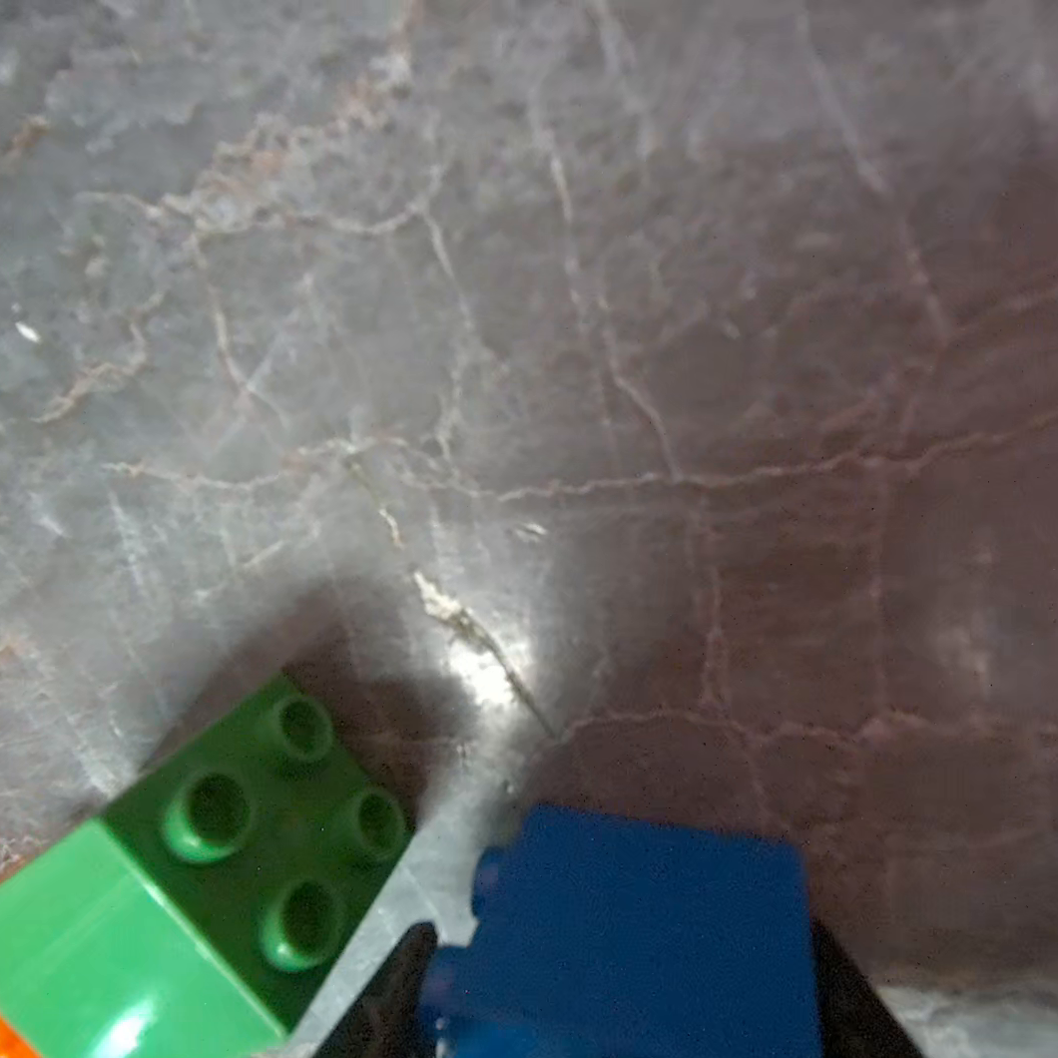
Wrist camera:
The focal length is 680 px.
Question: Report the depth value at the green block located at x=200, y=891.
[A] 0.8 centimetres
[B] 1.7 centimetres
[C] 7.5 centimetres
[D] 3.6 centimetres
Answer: C

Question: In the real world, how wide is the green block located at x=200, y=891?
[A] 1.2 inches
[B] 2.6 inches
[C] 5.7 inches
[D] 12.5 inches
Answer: A

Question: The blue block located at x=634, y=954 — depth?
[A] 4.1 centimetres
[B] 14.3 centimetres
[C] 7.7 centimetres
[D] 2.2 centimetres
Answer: C

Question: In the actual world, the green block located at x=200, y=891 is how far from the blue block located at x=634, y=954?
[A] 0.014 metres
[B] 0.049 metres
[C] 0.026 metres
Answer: B

